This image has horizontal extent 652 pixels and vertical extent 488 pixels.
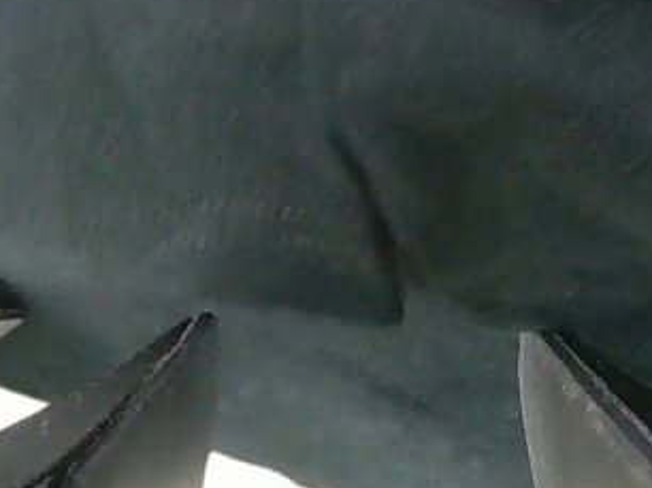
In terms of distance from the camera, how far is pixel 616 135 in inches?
3.75

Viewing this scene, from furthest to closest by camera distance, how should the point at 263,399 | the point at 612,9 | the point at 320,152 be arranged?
the point at 263,399
the point at 320,152
the point at 612,9

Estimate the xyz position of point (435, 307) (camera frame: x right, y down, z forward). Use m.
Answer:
(0.018, 0.011, 0.140)

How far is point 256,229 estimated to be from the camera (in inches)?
5.05

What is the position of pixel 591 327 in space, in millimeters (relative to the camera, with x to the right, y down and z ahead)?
(42, 13, 130)

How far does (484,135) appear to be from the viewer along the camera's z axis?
0.345 feet

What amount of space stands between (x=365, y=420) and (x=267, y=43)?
0.101m

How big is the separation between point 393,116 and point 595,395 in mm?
44

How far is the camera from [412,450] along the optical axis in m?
0.187

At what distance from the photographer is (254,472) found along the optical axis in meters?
0.250

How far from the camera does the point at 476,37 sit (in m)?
0.095

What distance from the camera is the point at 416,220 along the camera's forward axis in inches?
4.77

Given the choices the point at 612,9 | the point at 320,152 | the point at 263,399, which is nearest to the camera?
the point at 612,9

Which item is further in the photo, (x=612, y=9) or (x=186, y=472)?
(x=186, y=472)

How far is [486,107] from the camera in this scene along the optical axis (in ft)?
0.334

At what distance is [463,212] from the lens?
0.387ft

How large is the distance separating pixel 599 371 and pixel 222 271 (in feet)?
0.201

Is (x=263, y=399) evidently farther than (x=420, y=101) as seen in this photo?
Yes

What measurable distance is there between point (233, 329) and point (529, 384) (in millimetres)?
57

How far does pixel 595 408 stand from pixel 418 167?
0.039 m

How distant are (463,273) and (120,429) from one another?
58 mm

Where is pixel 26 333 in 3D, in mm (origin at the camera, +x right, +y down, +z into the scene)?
(-70, 21, 201)
